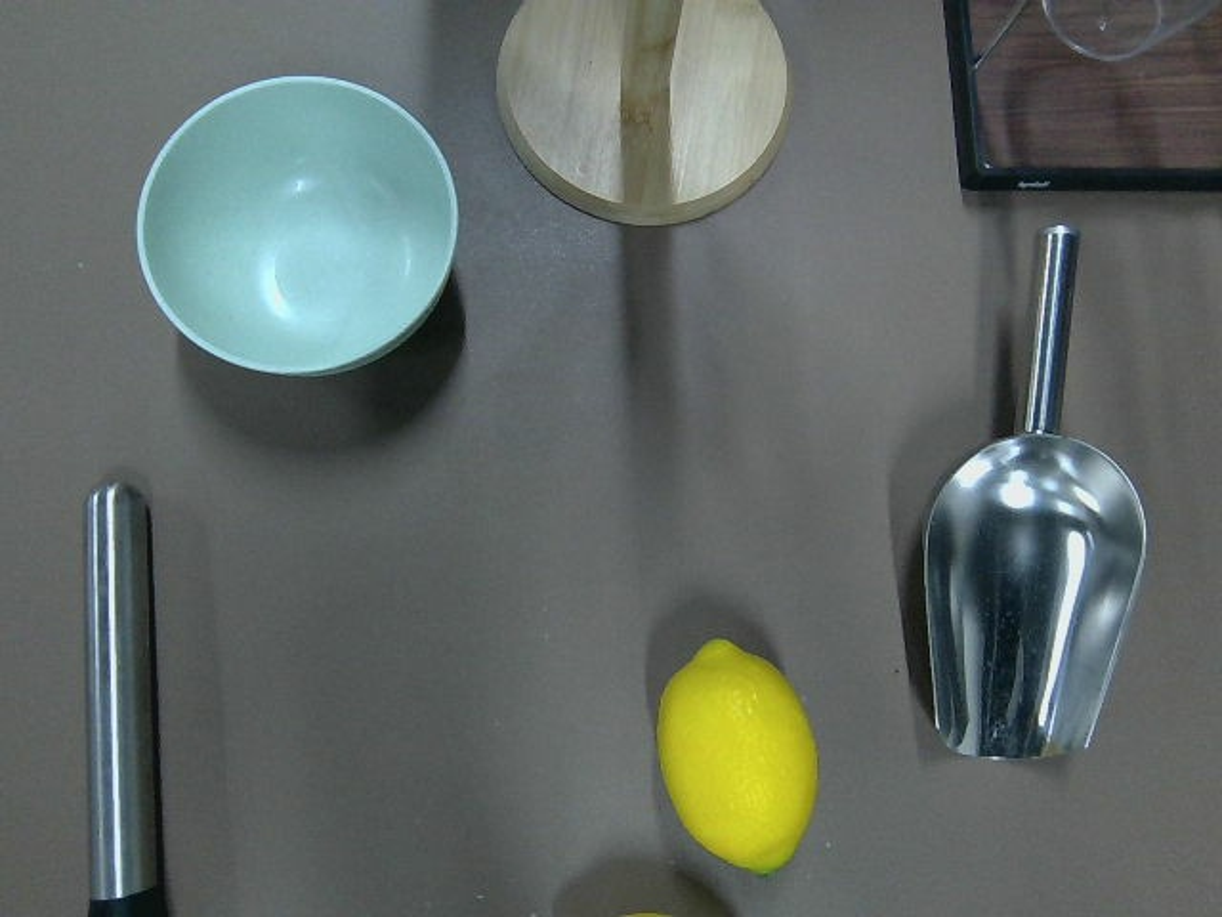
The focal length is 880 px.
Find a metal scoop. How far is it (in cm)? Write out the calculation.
Location: (1037, 526)
Endpoints: (942, 491), (1135, 491)
Size in pixels = 1135 - 942 = 193 px
True size: about 8.3 cm
Depth = focal length * true size / size in pixels = 880 * 8.3 / 193 = 37.8 cm
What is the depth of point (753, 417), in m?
0.43
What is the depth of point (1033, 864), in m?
0.40
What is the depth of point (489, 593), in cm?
40.7
